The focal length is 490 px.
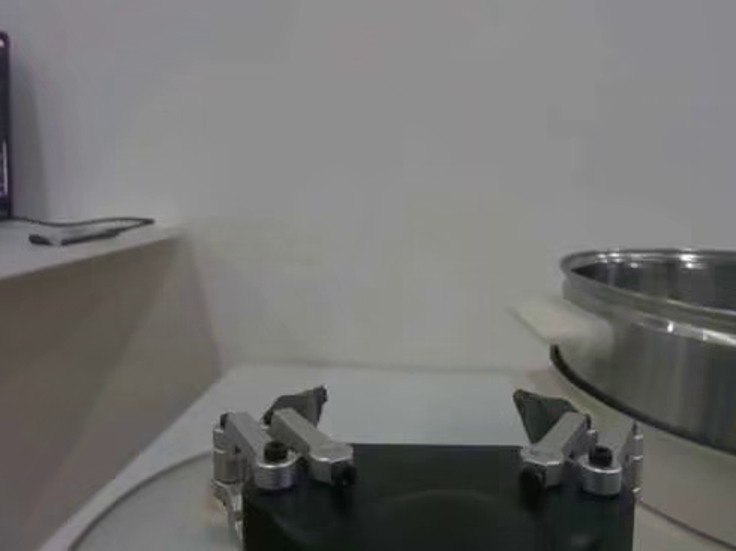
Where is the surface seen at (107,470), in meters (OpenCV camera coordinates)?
(-0.426, 0.321, 0.838)

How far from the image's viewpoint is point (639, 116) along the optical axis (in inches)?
24.34

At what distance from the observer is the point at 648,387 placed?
0.252m

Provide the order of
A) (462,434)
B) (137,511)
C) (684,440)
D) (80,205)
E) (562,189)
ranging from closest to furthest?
(684,440) < (137,511) < (462,434) < (562,189) < (80,205)

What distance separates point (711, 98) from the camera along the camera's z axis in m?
0.601

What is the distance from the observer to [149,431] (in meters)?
0.812

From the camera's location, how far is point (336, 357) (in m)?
0.739

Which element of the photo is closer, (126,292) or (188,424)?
(188,424)

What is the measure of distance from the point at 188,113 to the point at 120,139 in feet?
0.355

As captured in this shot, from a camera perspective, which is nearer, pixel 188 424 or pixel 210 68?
pixel 188 424

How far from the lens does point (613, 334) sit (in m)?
0.271

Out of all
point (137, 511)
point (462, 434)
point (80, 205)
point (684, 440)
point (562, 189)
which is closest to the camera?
point (684, 440)

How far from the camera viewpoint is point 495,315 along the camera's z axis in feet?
2.275

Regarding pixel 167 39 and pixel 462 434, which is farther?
pixel 167 39

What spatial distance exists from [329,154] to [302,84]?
0.324 feet

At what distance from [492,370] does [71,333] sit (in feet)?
2.122

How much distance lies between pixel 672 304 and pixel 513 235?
17.31 inches

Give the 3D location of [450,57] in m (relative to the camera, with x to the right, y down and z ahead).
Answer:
(0.109, -0.286, 0.640)

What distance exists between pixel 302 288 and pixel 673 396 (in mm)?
550

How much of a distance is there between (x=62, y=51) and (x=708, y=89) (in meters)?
0.870

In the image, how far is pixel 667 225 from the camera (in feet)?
2.084

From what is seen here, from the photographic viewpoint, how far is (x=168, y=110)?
705 mm

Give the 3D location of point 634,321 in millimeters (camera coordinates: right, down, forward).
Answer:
(146, 25, 258)
